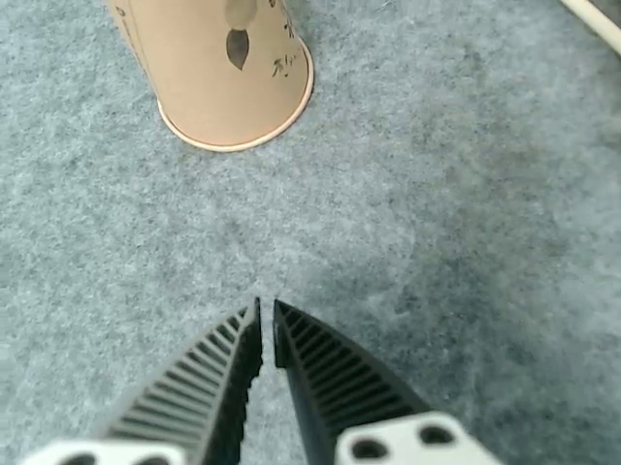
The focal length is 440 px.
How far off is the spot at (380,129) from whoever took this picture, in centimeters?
about 15.8 cm
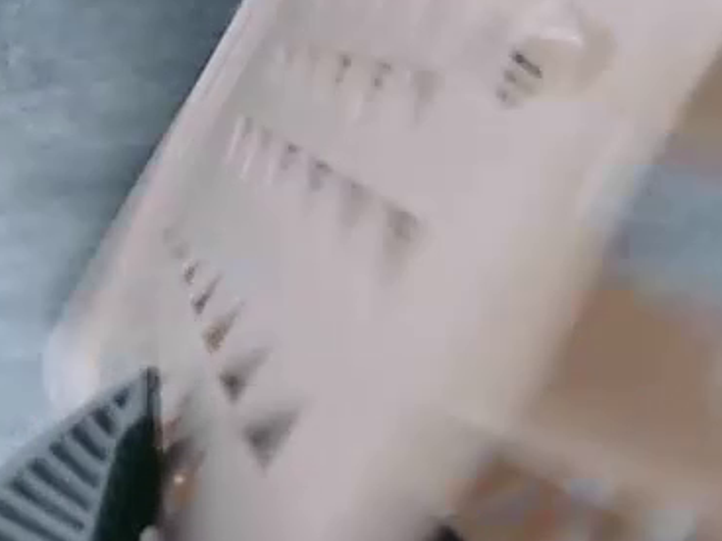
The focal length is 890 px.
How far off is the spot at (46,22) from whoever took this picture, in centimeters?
about 19.5 cm
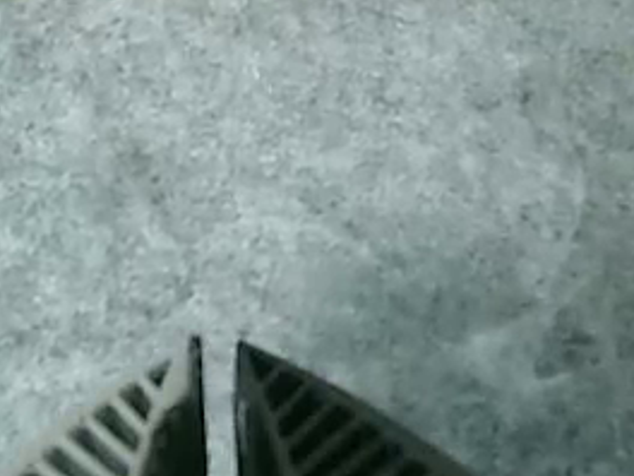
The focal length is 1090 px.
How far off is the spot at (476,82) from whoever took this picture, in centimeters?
about 15.2 cm
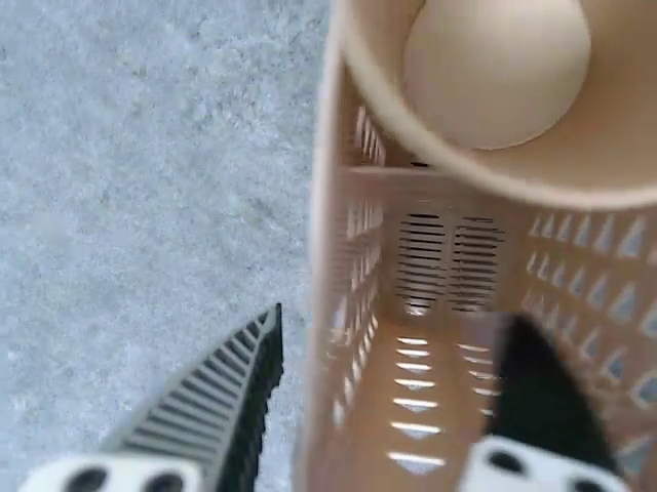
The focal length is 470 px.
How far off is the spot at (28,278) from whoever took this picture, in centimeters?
about 24.5 cm
